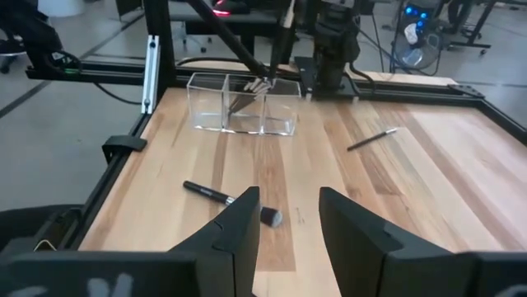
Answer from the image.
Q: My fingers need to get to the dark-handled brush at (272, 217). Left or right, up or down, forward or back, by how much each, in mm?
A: 2 mm left, 131 mm down and 174 mm forward, relative to the hand.
